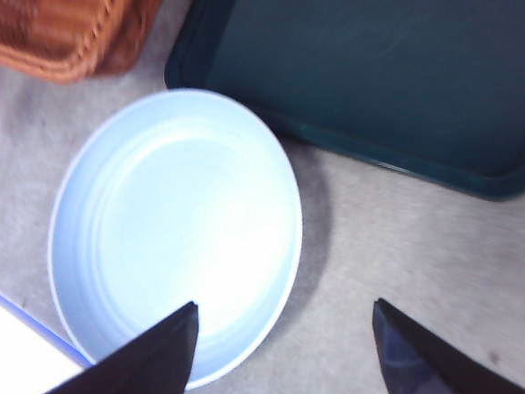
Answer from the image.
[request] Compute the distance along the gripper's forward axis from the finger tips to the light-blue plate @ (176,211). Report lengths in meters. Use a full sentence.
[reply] The along-axis distance from the fingertips to the light-blue plate @ (176,211) works out to 0.175 m.
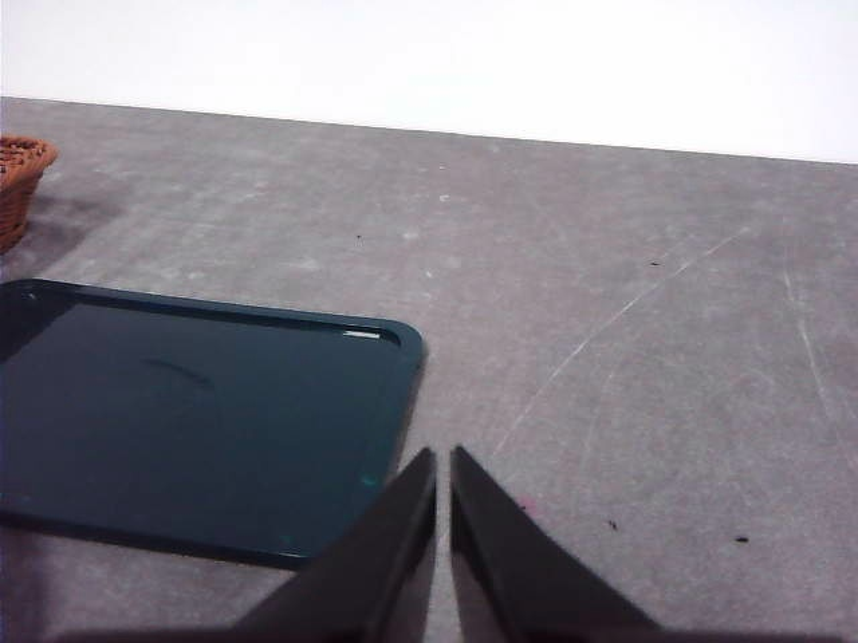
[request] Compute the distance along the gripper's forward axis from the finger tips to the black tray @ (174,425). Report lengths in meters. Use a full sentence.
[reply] The along-axis distance from the fingertips to the black tray @ (174,425) works out to 0.144 m.
